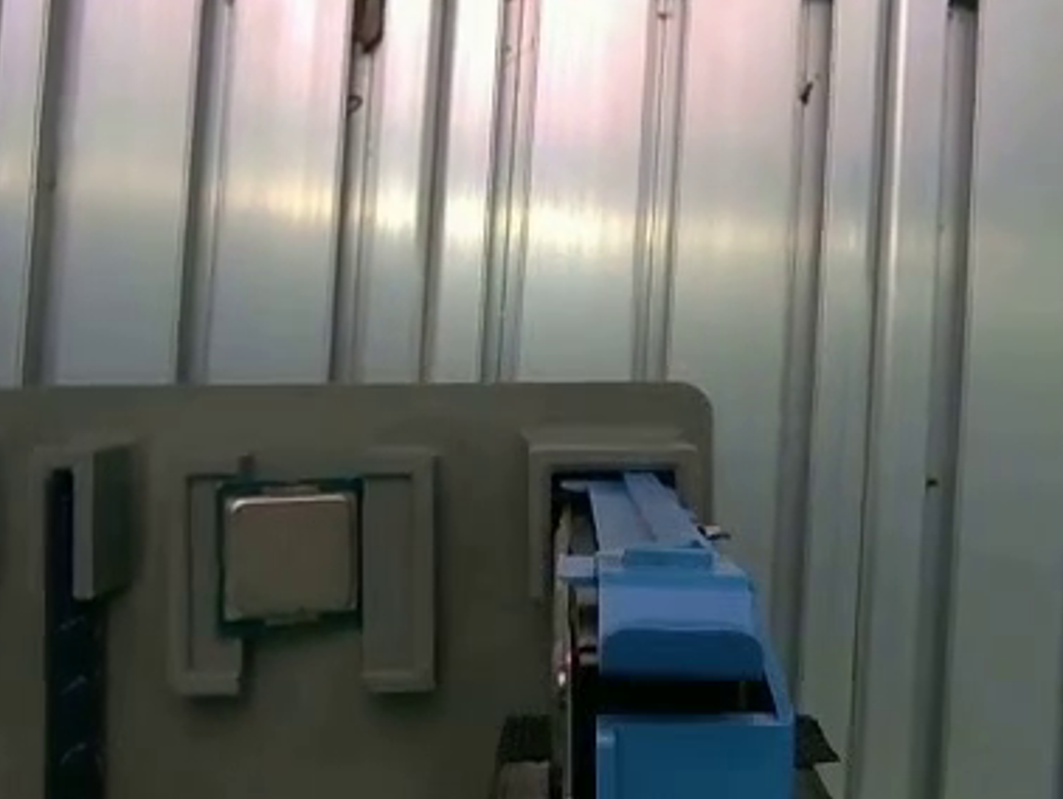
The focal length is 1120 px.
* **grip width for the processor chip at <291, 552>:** 3.2 centimetres
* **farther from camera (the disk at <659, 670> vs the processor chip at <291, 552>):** The processor chip
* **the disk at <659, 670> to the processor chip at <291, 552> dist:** 17.7 centimetres
